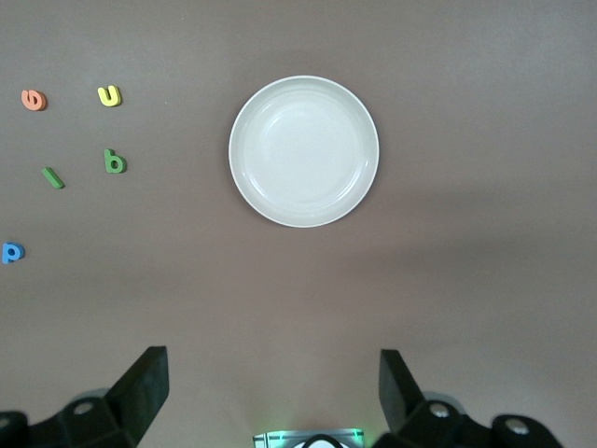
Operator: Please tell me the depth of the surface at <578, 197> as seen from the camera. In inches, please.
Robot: 20 in
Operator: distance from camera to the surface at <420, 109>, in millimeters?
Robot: 484 mm
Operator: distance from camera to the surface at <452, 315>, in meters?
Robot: 0.57 m
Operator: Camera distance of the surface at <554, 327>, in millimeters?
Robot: 577 mm
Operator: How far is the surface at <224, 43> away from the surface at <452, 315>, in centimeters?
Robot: 52 cm
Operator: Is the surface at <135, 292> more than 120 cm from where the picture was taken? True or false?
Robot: False
